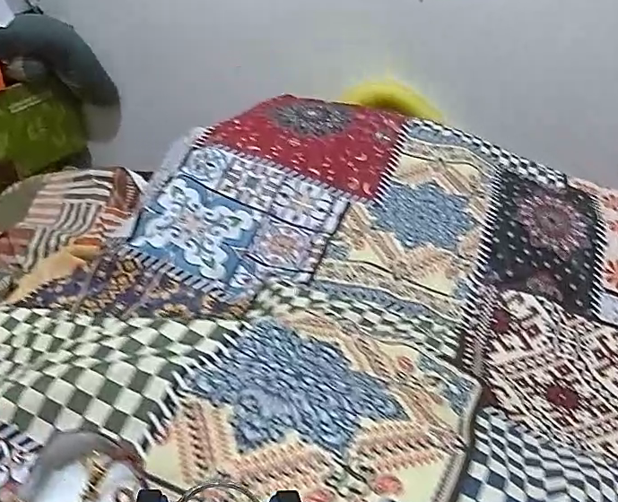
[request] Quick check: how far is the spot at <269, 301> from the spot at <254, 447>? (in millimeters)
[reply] 245 millimeters.
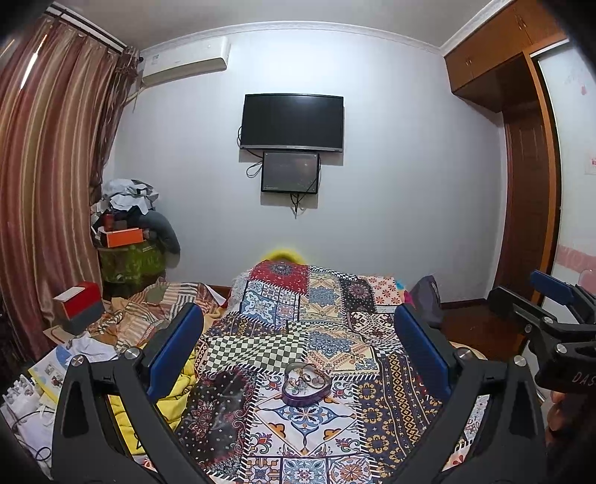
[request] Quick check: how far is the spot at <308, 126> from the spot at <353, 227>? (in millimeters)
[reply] 814 millimeters.
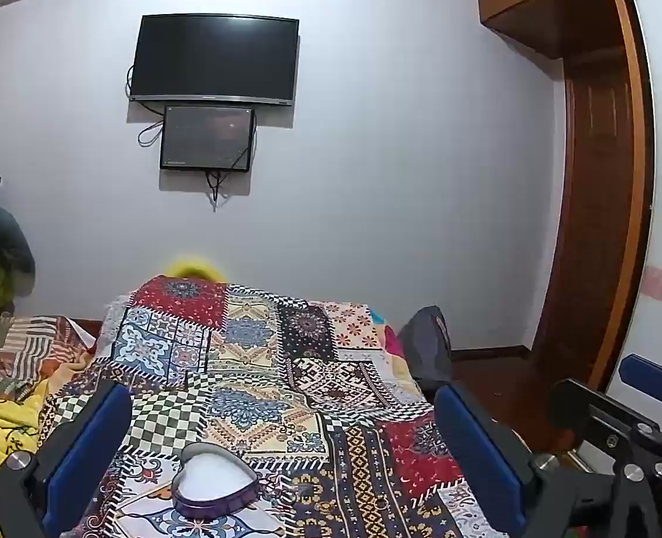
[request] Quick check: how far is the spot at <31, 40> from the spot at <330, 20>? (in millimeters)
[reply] 1560 millimeters.
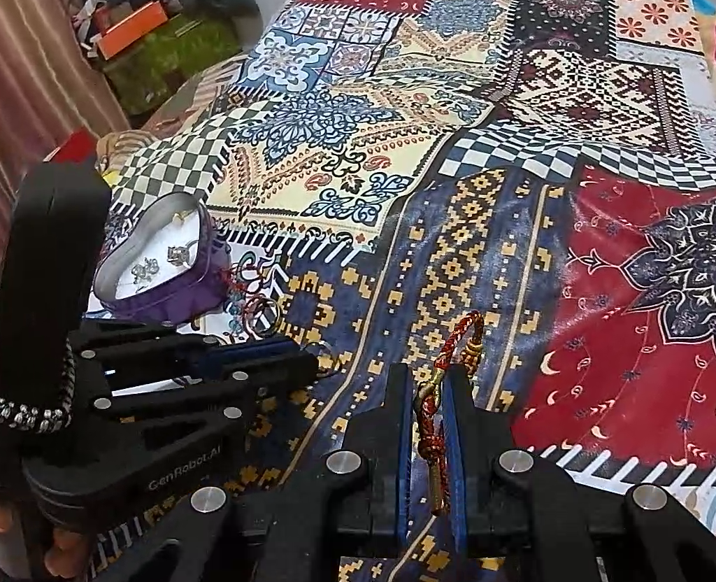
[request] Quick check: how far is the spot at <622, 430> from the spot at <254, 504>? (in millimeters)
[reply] 115 millimeters.
